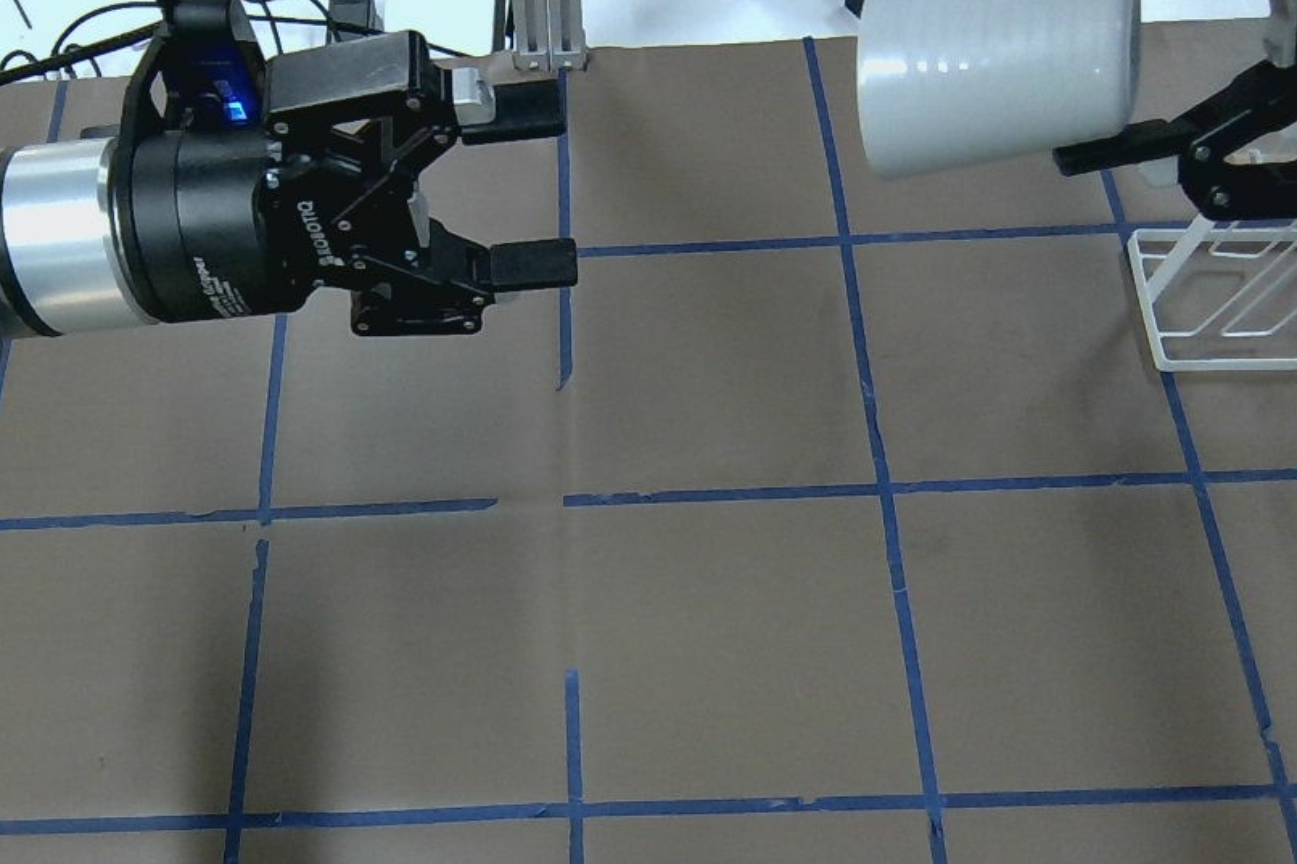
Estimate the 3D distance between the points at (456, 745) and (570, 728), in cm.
8.3
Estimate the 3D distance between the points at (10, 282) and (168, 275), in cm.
6.1
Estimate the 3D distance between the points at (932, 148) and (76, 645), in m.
0.713
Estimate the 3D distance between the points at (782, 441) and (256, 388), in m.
0.437
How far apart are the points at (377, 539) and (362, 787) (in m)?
0.191
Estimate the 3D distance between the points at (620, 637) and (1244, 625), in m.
0.452
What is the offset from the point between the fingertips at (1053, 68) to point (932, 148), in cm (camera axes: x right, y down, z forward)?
-3.9, 2.5, 0.9
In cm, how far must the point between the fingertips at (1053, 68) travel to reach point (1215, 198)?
7.3
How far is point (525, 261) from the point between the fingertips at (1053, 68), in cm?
21.6
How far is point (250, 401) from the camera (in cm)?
94.1
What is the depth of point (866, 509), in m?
0.867
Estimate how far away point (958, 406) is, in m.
0.903
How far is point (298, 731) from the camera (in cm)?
82.3
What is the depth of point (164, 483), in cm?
91.0
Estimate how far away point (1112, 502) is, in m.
0.859
